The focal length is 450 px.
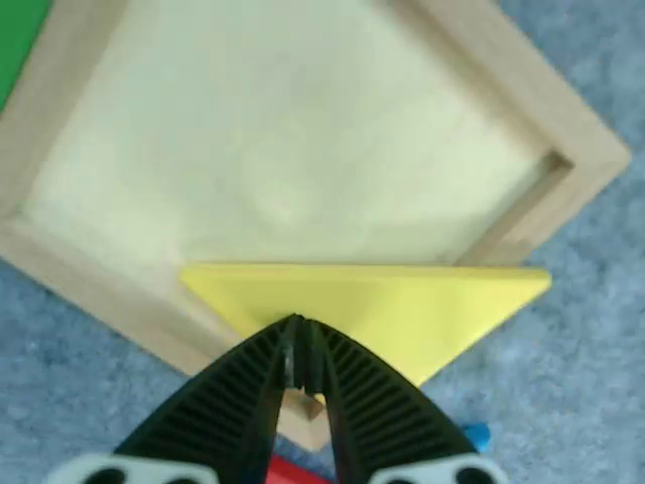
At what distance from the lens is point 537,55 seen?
0.096 metres

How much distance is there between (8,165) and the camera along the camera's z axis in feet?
0.343

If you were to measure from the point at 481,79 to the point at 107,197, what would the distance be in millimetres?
92

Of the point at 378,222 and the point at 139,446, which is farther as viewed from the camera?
the point at 378,222

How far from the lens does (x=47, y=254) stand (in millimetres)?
115

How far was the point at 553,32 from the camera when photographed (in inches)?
3.96

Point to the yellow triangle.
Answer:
[403,297]

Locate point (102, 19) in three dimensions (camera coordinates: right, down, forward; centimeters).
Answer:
(-4.9, -4.7, 9.7)

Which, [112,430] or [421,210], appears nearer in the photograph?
[421,210]

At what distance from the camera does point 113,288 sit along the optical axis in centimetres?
12.0

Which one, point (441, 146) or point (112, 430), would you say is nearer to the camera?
point (441, 146)

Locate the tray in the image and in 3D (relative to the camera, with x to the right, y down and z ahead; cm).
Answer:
(91, 293), at (-6.4, 1.4, 12.0)

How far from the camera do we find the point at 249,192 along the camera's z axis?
0.113 m

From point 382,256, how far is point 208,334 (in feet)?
0.174

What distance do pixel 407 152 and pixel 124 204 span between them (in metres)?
0.070

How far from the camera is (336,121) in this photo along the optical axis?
0.106 metres

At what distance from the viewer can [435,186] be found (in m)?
0.111

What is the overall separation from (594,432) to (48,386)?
16.9 cm

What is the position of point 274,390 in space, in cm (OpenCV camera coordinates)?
(-1.3, 3.3, 10.1)
